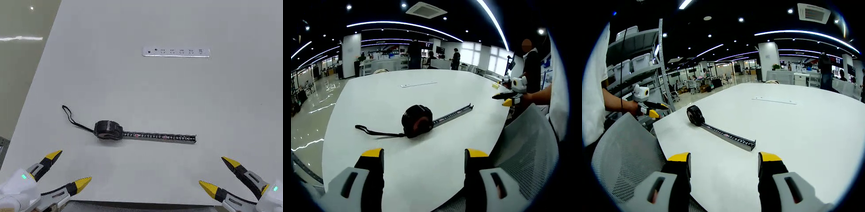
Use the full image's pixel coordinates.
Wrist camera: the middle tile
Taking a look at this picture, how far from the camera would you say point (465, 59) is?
18.524 feet

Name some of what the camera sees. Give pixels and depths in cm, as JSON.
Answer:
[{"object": "tape measure", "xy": [417, 120], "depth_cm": 22.9}]

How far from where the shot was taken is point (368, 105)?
1.184 ft

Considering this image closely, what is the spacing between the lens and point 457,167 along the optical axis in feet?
0.61

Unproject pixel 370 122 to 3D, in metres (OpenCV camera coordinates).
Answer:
(-0.202, 0.052, 0.278)

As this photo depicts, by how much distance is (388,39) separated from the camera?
495.7 centimetres

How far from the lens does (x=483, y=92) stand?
2.311 feet

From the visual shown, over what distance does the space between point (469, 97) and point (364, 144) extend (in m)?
0.59

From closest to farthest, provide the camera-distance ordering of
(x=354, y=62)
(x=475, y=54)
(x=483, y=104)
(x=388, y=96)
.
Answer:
(x=388, y=96), (x=483, y=104), (x=354, y=62), (x=475, y=54)

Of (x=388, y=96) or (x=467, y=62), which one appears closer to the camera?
(x=388, y=96)

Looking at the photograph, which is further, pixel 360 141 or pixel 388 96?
pixel 388 96

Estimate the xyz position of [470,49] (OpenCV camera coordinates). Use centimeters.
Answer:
(295.6, -407.2, 513.2)

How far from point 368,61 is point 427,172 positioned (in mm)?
3437

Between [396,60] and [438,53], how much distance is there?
364.4cm

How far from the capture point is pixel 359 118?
0.28 m

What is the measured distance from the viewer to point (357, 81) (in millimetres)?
656

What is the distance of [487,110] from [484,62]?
6067 millimetres

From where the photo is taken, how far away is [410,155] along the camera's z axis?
20.5cm
